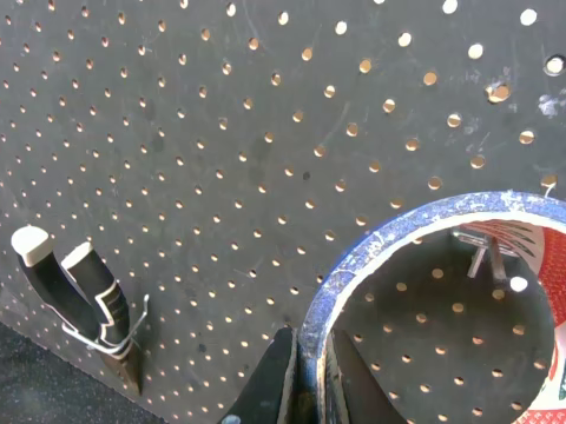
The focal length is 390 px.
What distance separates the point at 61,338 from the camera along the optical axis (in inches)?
13.47

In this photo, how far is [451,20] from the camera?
0.473ft

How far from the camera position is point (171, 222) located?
0.238 m

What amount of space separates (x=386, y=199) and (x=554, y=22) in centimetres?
9.0

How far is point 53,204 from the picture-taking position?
0.929ft

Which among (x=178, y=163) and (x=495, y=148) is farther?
(x=178, y=163)

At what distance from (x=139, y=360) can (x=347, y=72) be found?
262 millimetres

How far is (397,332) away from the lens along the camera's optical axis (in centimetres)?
18.9

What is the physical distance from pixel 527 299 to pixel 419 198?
0.204 feet

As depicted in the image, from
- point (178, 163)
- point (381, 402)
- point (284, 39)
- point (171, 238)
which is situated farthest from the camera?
point (171, 238)

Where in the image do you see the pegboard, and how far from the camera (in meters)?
(230, 141), 0.202 meters

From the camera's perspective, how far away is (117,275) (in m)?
0.278

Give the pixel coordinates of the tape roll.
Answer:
(430, 230)

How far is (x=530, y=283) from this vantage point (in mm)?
153

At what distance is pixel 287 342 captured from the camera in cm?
8.7

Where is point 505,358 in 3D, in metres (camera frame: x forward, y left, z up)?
(0.167, -0.101, -0.067)

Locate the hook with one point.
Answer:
[493,258]

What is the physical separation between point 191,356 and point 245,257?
101 mm

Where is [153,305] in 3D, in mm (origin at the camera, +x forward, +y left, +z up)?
(272, 88, -65)

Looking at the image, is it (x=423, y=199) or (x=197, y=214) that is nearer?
(x=423, y=199)
